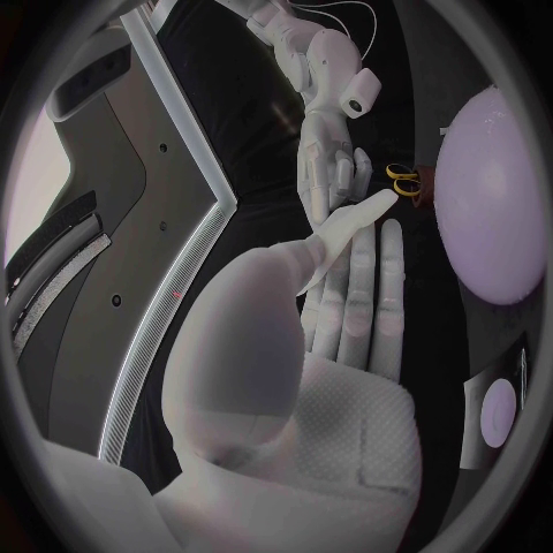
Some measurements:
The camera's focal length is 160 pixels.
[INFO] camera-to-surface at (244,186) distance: 1.382 m
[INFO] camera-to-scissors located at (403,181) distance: 0.256 m
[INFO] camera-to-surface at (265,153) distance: 1.036 m
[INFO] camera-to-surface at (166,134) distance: 0.853 m
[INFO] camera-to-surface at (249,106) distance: 0.802 m
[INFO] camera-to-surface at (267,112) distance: 0.789 m
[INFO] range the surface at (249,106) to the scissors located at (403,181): 1.044 m
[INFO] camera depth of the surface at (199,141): 1.095 m
